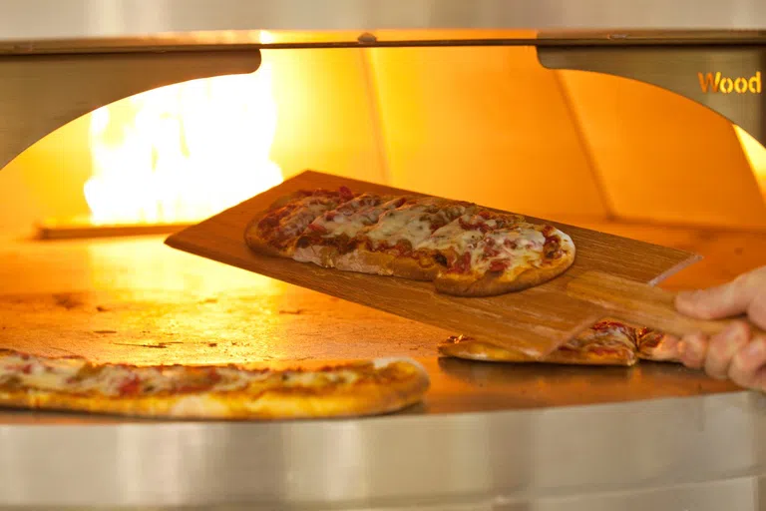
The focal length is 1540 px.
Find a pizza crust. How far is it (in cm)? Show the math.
Pixel: (422, 245)
Opposite edges: (248, 227), (572, 259)
Size in pixels = √((572 − 248)² + (259 − 227)²) = 326 px
Actual size ≈ 27.5 cm
Depth = focal length × actual size ÷ size in pixels = 1540 × 27.5 ÷ 326 = 129.9 cm
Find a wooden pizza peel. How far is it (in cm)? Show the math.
Pixel: (477, 318)
Opposite edges: (170, 239), (724, 322)
Size in pixels = √((724 − 170)² + (322 − 239)²) = 560 px
Actual size ≈ 44.3 cm
Depth = focal length × actual size ÷ size in pixels = 1540 × 44.3 ÷ 560 = 121.8 cm
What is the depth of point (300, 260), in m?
1.36
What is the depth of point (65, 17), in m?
1.10
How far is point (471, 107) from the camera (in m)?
1.87
